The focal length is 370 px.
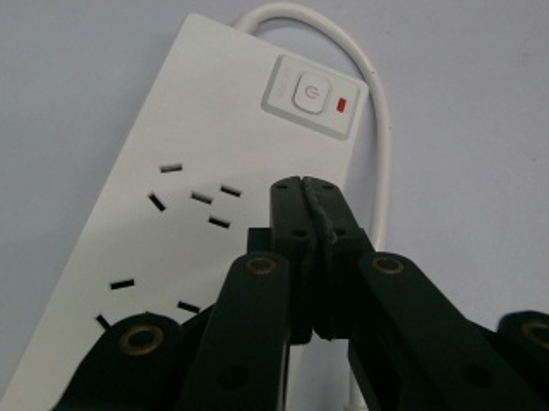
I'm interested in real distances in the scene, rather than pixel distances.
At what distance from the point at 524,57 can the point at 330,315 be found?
0.747 ft

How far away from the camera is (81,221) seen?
5.94 inches

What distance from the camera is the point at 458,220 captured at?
0.185 metres

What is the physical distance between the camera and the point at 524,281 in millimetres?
183

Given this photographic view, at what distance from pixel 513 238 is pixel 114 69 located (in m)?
0.212

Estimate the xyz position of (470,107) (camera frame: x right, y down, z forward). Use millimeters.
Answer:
(109, -54, 204)

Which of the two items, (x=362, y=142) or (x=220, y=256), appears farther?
(x=362, y=142)

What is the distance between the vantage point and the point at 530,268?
7.31 inches

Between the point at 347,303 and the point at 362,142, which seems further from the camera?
the point at 362,142

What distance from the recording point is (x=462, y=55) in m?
0.213

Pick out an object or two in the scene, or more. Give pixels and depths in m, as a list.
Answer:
- small red indicator [343,105]: 0.158 m
- white power strip [205,172]: 0.140 m

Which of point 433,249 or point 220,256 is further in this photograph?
point 433,249

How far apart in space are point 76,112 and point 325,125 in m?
0.108

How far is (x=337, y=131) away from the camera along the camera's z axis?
0.154 m

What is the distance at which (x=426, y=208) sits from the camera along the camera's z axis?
0.183m

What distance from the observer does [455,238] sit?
18.1 centimetres

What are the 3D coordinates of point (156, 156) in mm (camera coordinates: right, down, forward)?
(-44, -18, 138)

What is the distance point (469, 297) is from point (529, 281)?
36mm
